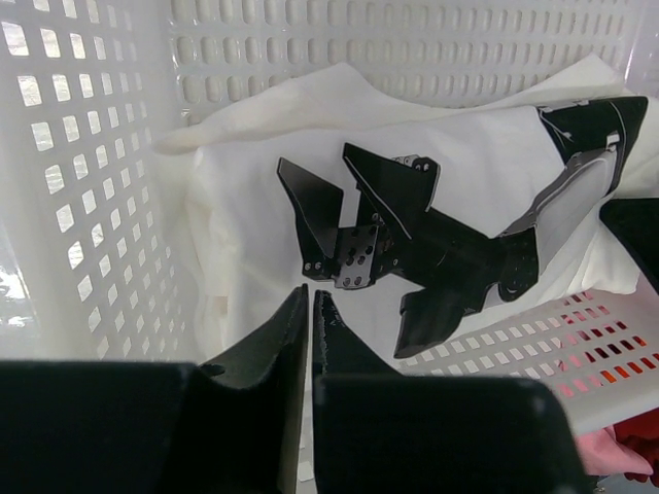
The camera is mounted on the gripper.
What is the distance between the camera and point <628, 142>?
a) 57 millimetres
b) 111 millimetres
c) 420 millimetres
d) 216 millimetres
d
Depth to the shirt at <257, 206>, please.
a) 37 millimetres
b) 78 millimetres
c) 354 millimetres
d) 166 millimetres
d
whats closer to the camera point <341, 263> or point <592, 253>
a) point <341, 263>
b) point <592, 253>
a
